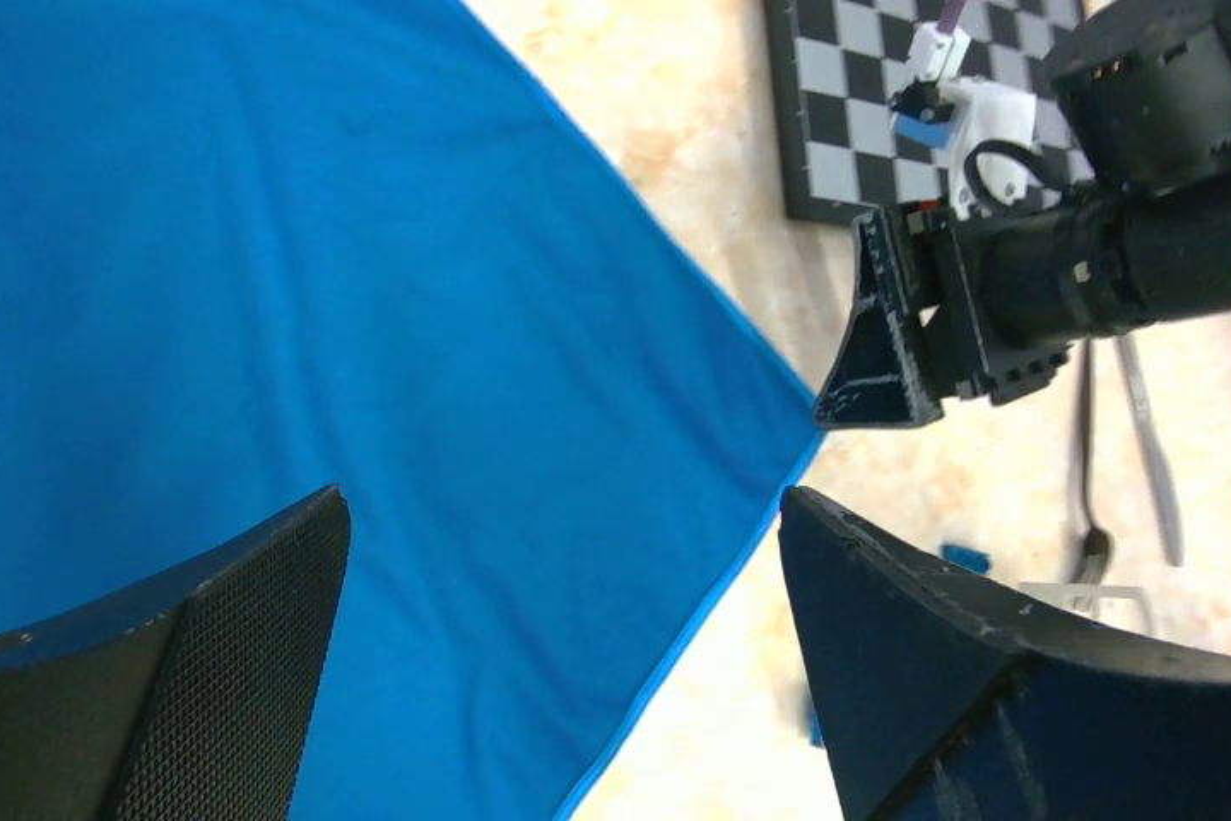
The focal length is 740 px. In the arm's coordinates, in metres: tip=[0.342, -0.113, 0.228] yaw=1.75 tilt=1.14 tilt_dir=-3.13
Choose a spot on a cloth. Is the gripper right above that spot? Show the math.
Cloth: pixel (247, 257)
Spot straight below the gripper: (405, 552)
Gap right in the image ≈ -0.080 m
Gap up in the image ≈ 0.130 m
Image right, in the arm's axes = (cos(yaw), sin(yaw)) = (cos(1.75), sin(1.75)) = (-0.178, 0.984)
Image up, in the arm's axes = (-sin(yaw), cos(yaw)) = (-0.984, -0.178)
Move = gap right * image right + gap up * image up = -0.080 * (-0.178, 0.984) + 0.130 * (-0.984, -0.178) = (-0.114, -0.102) m
New position = tip + move = (0.342, -0.113) + (-0.114, -0.102) = (0.228, -0.215) m
Length of the move = sqrt((-0.114)^2 + (-0.102)^2) = 0.153 m
Lined up (within 0.02 m)? 0.153 >= 0.02, so no
